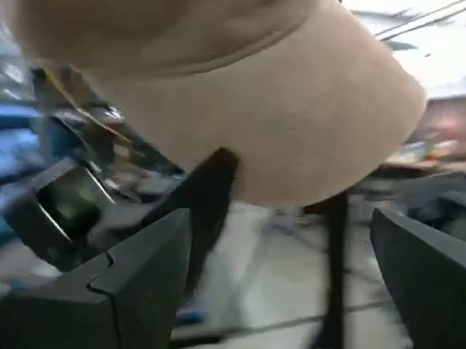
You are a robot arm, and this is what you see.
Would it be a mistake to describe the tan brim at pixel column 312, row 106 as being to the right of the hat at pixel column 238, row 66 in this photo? no
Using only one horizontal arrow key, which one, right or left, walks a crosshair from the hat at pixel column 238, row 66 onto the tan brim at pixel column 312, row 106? right
